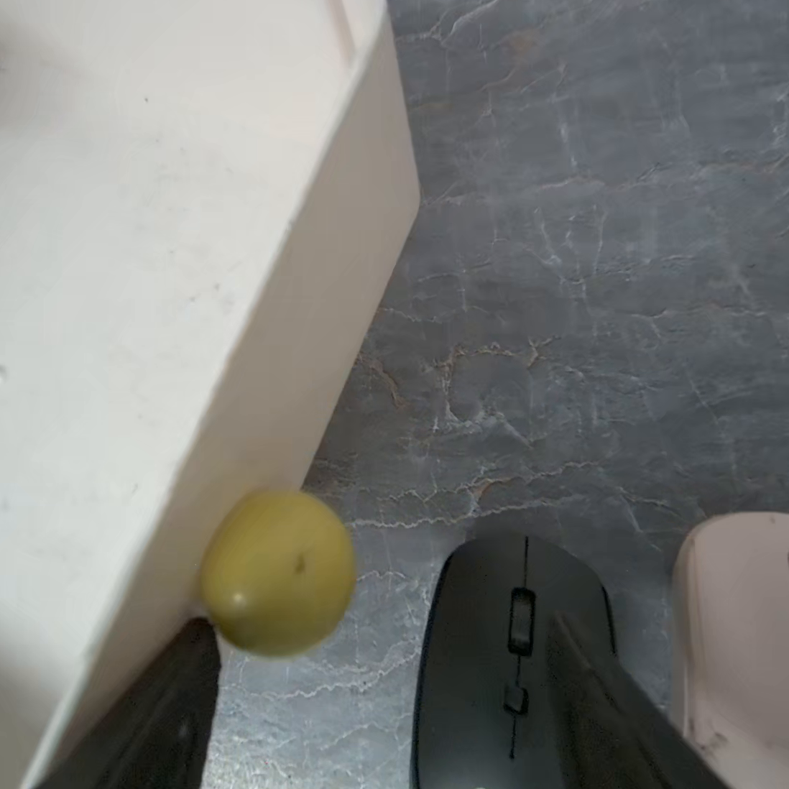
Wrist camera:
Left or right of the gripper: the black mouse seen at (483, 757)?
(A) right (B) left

(A)

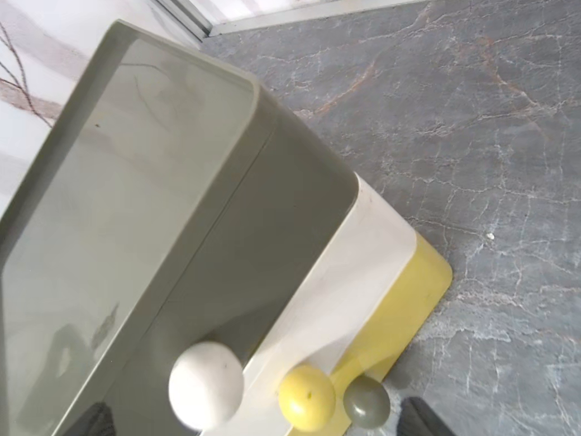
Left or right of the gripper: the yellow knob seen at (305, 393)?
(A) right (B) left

(A)

